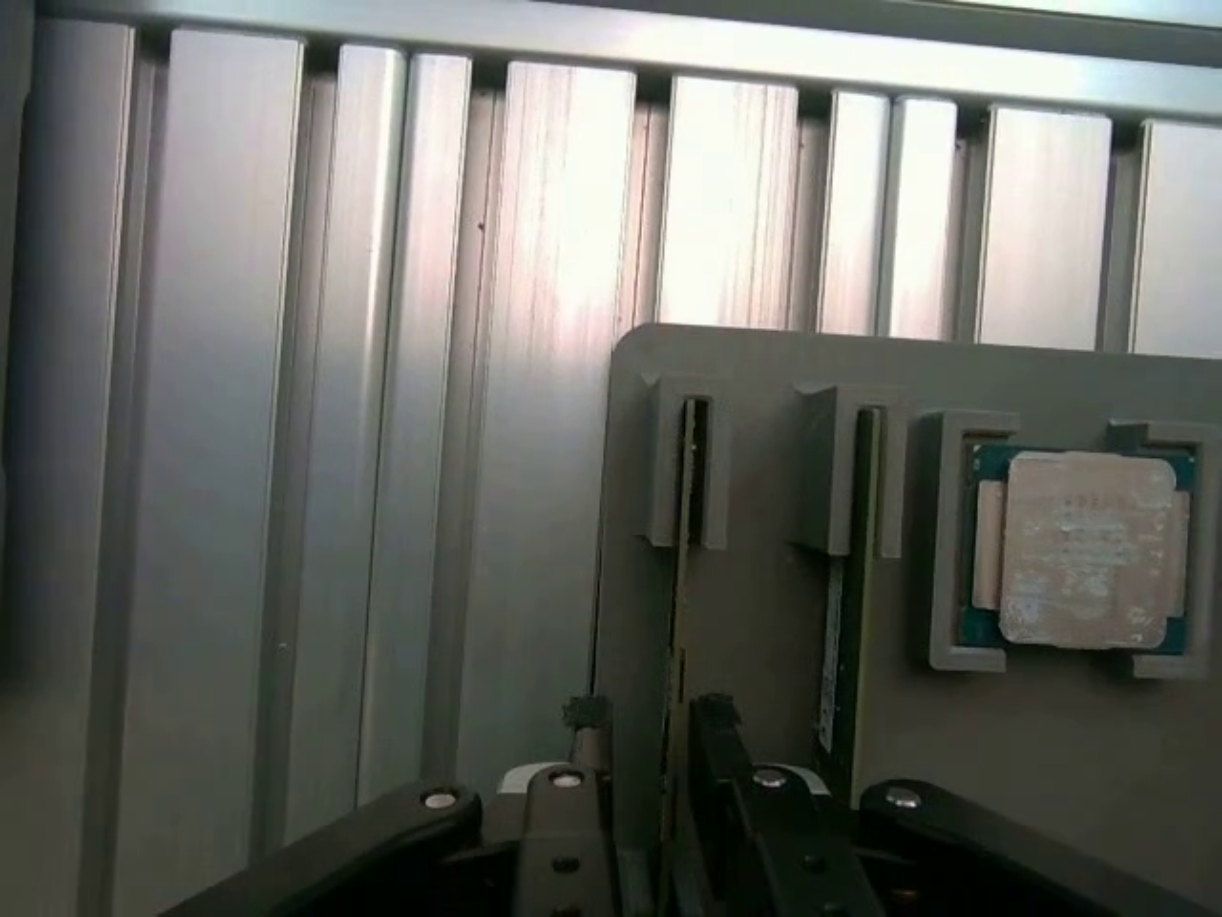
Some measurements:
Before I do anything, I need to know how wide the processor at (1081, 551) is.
5.0 centimeters
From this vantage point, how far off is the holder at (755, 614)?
17.5 centimeters
